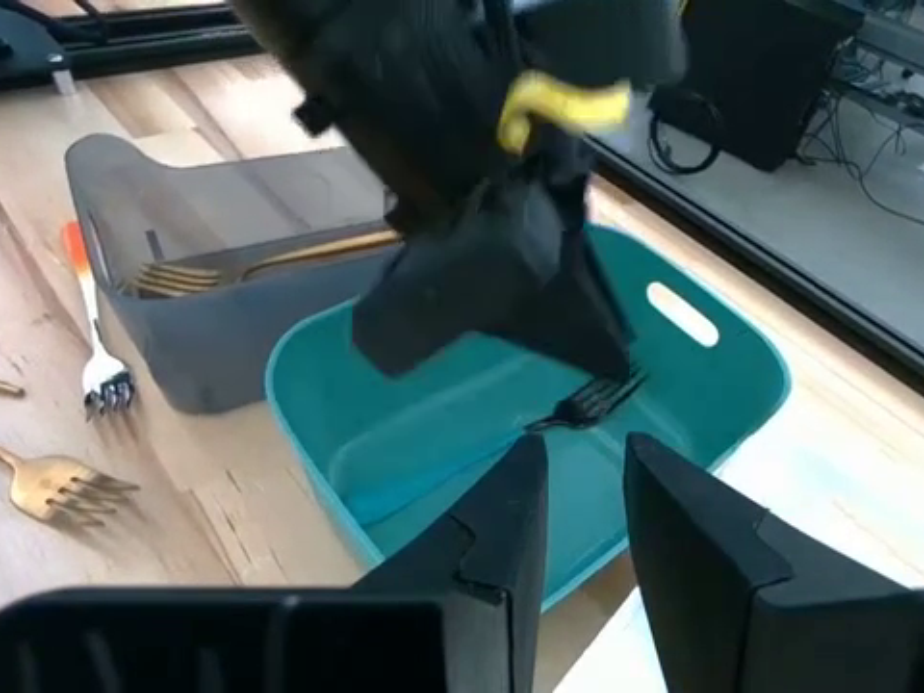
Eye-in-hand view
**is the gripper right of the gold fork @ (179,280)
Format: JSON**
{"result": true}

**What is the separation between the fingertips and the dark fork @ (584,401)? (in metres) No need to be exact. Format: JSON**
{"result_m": 0.24}

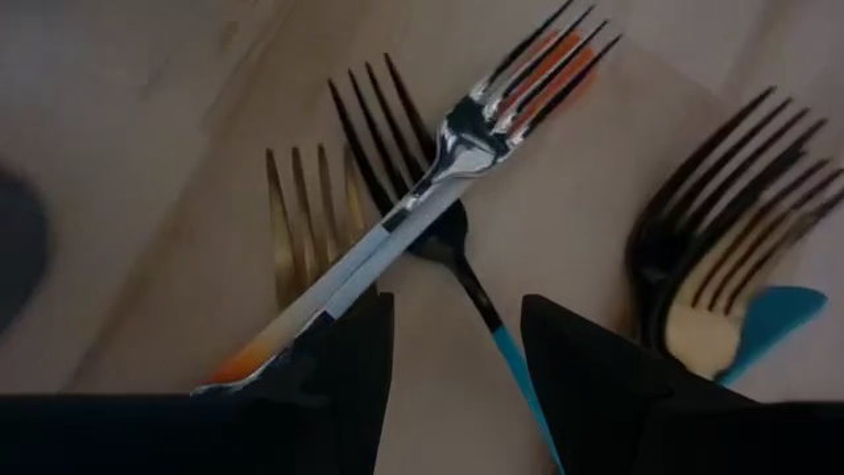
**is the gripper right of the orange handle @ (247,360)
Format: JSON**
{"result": true}

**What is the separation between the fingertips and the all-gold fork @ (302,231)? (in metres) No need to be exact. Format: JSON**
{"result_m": 0.05}

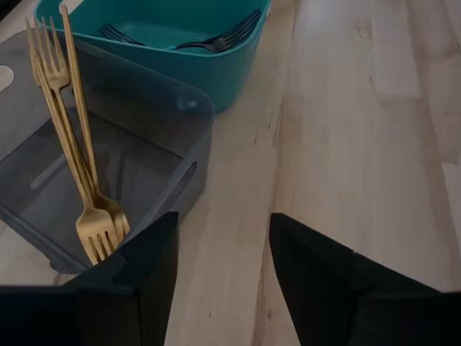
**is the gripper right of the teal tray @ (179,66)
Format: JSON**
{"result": true}

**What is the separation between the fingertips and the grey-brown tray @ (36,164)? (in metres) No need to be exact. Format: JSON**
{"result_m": 0.23}

